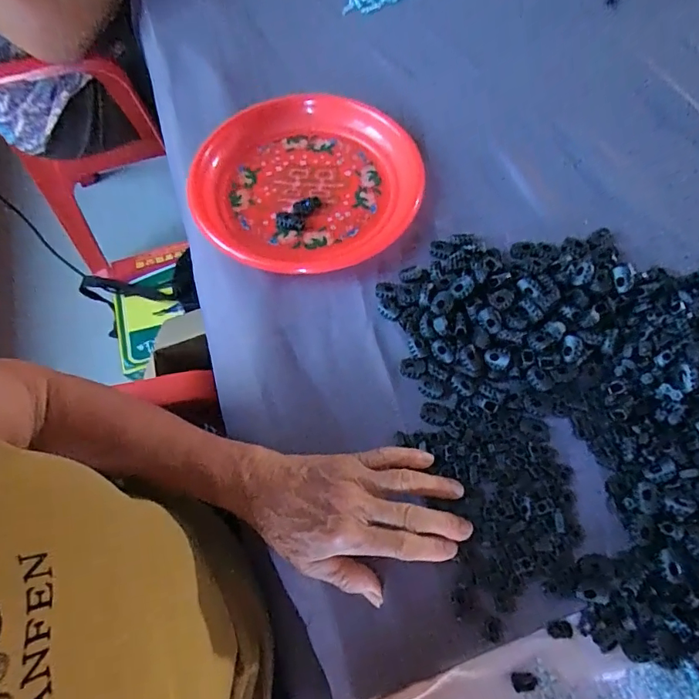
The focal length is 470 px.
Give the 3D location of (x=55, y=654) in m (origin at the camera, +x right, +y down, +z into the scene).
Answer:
(-0.121, 0.125, 0.194)

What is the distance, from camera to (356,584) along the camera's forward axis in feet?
1.05

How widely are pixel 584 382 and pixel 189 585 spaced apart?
0.32 m

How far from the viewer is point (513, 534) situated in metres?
0.34

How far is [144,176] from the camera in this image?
1.38 m

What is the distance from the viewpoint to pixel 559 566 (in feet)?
1.07

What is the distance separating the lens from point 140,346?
3.138 feet

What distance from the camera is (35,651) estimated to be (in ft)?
0.61

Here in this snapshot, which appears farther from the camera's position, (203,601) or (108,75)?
(108,75)

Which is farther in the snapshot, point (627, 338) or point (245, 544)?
point (245, 544)

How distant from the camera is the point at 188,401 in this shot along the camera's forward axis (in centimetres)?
44.0

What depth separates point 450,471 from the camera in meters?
0.36

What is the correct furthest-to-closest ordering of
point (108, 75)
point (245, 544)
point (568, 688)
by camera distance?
point (108, 75)
point (245, 544)
point (568, 688)

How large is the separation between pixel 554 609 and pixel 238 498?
0.23m

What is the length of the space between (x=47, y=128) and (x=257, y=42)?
42.9 cm

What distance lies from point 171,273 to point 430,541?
2.868 ft

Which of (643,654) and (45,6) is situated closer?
(643,654)

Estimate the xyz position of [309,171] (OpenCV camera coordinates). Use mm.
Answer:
(-42, -189, 502)

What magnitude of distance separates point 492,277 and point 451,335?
0.06 metres

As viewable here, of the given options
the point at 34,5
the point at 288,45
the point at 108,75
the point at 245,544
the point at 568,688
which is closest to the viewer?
the point at 568,688

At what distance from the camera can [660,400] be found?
0.35 m

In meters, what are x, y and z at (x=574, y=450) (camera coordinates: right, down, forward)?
(0.172, 0.077, 0.360)

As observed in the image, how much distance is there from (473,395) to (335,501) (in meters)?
0.14
